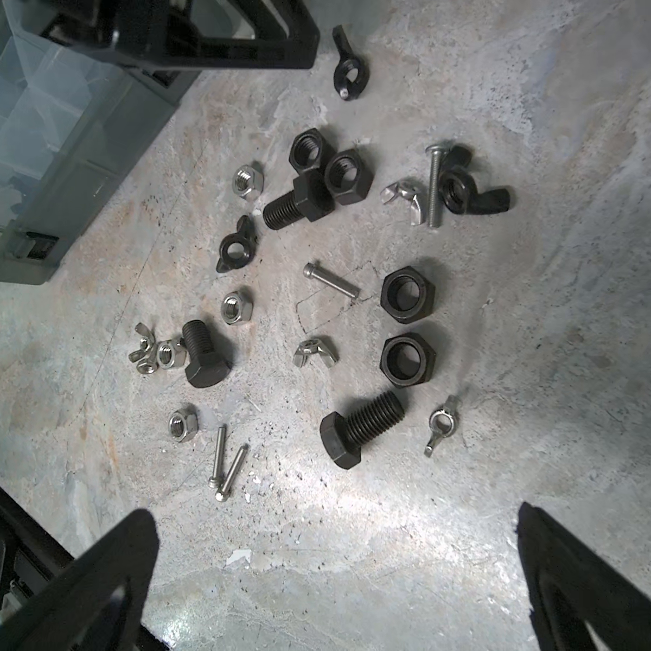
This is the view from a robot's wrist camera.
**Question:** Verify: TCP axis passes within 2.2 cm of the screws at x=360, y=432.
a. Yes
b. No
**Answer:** b.

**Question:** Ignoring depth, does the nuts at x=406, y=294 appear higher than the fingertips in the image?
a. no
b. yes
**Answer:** b.

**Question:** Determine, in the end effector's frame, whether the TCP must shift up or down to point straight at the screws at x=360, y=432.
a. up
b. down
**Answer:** b.

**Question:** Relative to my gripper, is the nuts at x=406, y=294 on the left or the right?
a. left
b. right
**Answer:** b.

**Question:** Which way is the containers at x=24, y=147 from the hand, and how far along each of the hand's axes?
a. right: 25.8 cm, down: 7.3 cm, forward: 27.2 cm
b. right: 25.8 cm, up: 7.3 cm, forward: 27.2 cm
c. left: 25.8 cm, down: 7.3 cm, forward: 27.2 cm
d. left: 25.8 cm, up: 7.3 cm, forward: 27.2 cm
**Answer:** d.

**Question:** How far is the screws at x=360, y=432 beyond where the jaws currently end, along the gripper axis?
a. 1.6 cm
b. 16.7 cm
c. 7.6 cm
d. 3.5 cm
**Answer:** c.

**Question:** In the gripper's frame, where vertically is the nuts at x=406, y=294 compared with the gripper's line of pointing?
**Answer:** Up: 1.6 cm.

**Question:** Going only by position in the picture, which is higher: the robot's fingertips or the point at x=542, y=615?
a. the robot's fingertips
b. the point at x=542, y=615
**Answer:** a.

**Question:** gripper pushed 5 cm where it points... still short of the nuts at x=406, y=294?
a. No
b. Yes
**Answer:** b.

